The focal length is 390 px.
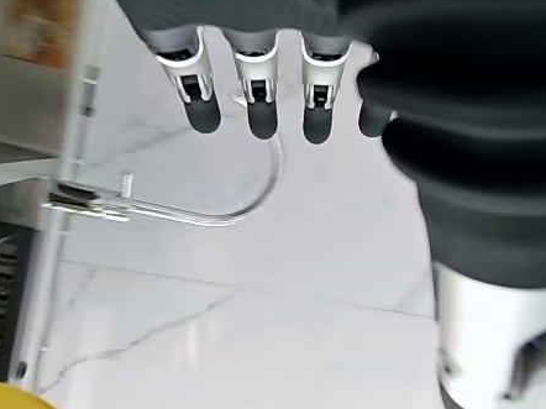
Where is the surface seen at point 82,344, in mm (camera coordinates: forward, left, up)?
(718, 336, -249)

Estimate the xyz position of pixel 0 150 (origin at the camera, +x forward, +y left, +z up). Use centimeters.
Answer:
(50.4, 32.5, 6.5)

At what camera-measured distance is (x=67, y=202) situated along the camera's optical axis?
0.554 m

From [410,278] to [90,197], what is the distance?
634mm

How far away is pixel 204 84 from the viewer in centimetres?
13.6

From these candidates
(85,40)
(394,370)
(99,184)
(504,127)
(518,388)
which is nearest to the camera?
(504,127)

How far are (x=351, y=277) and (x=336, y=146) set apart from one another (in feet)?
0.911

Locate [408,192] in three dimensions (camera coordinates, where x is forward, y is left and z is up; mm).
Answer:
(794, -290, 27)

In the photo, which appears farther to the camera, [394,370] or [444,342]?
[394,370]

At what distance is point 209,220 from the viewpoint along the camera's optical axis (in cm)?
65.3

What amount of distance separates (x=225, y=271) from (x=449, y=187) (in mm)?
711

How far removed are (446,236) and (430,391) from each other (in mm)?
960

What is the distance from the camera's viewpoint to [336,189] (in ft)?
2.524

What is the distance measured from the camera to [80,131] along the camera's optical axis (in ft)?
2.183

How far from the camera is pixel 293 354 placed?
79.4cm

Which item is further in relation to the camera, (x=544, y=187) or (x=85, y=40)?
(x=85, y=40)

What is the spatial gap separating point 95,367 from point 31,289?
24.5 centimetres

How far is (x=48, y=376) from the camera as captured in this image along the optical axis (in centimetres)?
71.4

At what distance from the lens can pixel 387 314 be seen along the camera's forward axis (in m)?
0.816

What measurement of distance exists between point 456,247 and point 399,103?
0.104ft

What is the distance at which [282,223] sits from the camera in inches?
29.88

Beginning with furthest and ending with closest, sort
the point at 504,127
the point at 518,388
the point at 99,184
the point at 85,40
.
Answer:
the point at 99,184, the point at 85,40, the point at 518,388, the point at 504,127

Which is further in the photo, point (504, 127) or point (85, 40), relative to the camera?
point (85, 40)
